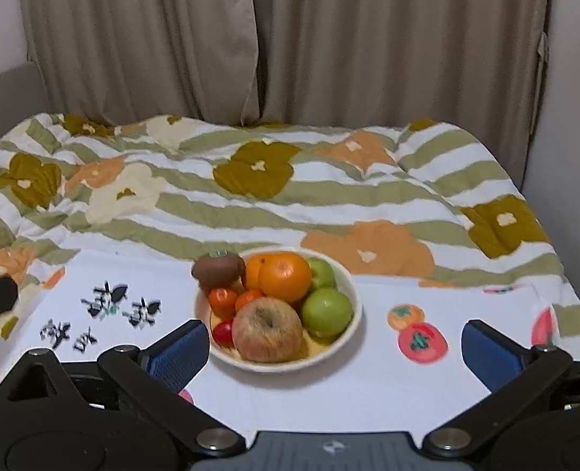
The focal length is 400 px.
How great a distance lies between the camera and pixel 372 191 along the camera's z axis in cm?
98.6

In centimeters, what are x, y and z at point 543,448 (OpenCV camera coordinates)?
(3.9, 3.4, 4.6)

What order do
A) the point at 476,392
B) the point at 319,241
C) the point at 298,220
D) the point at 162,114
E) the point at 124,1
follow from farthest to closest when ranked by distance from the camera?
1. the point at 162,114
2. the point at 124,1
3. the point at 298,220
4. the point at 319,241
5. the point at 476,392

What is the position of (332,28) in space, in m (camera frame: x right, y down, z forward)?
(0.134, -0.729, 1.252)

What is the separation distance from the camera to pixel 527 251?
2.477 feet

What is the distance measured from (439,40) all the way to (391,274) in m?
0.944

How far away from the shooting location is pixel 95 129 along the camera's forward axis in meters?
1.557

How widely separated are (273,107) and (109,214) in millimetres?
714

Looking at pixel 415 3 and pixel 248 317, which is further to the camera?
pixel 415 3

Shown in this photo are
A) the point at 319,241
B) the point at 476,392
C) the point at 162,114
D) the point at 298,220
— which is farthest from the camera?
the point at 162,114

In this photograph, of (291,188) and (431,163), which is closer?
(291,188)

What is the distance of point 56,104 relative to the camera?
5.262 feet

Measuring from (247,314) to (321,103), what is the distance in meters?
1.202

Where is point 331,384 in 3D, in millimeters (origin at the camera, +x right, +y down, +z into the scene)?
(41, 159, 399)

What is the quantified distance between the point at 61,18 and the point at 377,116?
144.9cm

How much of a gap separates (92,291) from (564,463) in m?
0.590

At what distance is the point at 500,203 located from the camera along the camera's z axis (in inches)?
36.84

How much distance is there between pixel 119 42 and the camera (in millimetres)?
1403

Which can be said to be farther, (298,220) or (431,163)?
(431,163)

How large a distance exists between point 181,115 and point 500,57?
1.256 meters

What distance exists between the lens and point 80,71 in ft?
4.924

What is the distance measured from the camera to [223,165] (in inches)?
46.76

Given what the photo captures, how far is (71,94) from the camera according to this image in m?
1.567
